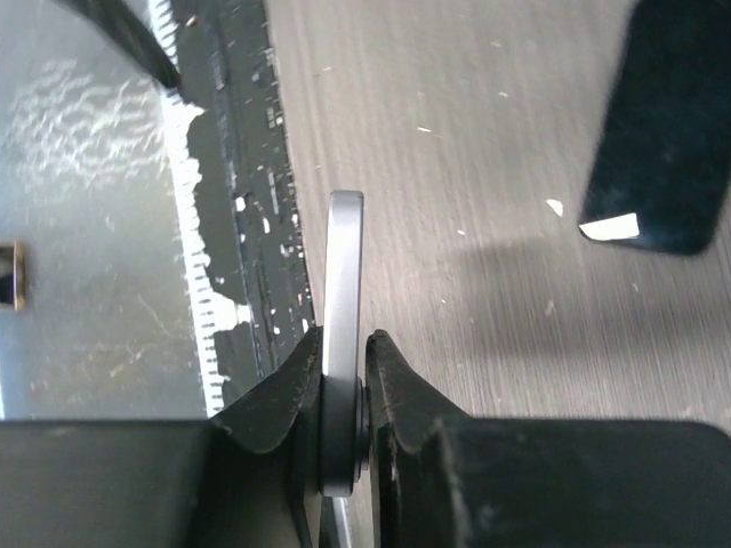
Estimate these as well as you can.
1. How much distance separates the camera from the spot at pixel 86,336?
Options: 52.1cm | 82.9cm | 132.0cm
52.1cm
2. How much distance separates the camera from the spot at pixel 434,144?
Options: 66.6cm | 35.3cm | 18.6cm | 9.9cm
35.3cm
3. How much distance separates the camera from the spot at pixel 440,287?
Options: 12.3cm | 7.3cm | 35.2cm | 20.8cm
35.2cm
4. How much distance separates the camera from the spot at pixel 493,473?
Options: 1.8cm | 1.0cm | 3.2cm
3.2cm
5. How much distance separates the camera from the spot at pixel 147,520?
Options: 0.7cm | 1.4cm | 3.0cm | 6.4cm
3.0cm
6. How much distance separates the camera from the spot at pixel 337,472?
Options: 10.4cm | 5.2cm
10.4cm
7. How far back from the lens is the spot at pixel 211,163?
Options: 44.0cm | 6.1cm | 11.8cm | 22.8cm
44.0cm
